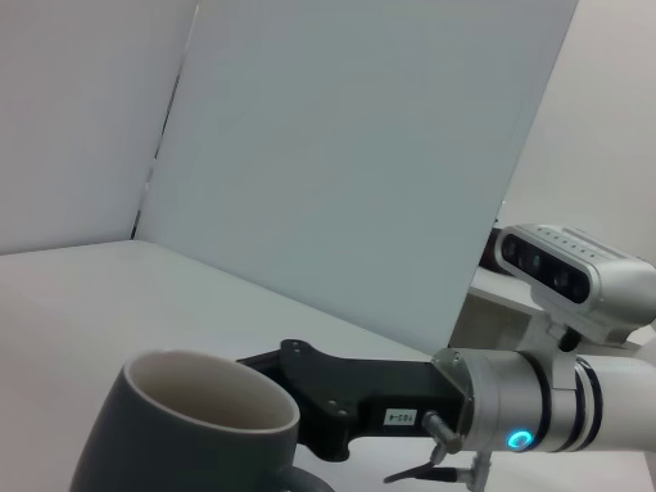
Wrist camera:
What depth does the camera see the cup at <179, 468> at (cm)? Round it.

around 30 cm

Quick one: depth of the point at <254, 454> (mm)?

around 308 mm

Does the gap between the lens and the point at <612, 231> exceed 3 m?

no

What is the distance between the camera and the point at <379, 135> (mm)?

around 872 mm

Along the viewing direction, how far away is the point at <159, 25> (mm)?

around 841 mm

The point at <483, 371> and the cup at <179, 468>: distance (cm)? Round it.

around 19 cm

